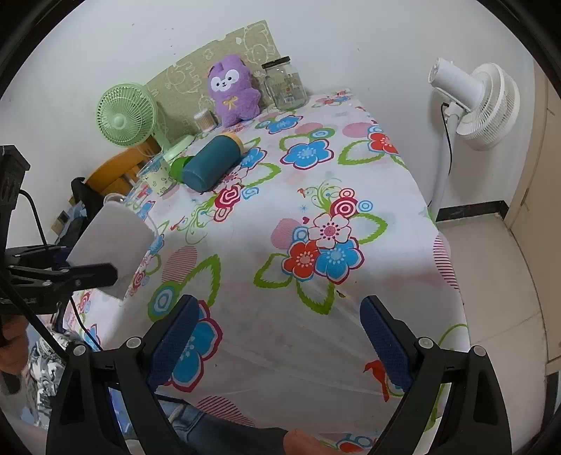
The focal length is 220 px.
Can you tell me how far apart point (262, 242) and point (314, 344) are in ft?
0.379

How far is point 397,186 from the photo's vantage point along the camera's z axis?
0.657 ft

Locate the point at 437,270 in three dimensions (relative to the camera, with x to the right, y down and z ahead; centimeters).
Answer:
(12.3, 2.5, 13.4)

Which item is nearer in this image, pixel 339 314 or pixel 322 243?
pixel 339 314

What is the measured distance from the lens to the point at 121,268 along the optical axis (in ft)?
0.480

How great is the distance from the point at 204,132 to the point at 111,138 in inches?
12.65

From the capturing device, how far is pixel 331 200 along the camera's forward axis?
0.221 m

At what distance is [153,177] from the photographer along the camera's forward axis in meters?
0.374

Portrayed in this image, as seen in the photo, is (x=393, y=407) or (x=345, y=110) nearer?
(x=393, y=407)

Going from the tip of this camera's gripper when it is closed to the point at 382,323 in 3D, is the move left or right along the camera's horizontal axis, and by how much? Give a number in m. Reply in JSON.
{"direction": "right", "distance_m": 0.045}

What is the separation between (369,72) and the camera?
463mm

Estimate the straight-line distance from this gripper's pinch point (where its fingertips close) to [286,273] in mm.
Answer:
56

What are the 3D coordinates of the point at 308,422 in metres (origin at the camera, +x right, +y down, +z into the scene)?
(0.019, 0.120, 0.102)

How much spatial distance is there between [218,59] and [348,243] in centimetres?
67.1

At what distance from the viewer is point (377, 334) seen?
88mm

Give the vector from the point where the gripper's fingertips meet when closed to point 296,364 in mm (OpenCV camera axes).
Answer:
(11, 52, 3)

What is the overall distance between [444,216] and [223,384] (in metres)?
1.172

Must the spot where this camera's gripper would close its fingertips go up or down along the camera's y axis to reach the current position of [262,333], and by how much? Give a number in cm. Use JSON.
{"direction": "down", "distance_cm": 3.7}

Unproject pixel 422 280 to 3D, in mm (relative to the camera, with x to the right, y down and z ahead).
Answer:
(108, 31, 135)

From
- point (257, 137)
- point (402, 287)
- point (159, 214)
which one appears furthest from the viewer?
point (257, 137)

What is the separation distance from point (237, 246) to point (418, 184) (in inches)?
32.69

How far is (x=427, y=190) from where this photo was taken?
749 millimetres

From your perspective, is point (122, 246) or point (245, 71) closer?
point (122, 246)

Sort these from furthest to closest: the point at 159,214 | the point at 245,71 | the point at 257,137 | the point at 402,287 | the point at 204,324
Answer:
the point at 245,71, the point at 257,137, the point at 159,214, the point at 204,324, the point at 402,287

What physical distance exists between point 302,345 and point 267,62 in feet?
2.266

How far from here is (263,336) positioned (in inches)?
6.10

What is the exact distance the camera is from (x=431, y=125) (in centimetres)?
53.7
